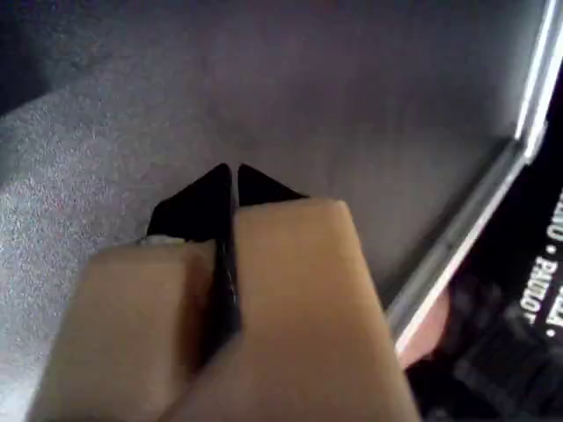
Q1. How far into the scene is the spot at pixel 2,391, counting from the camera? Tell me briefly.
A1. I'd say 16.2 cm.

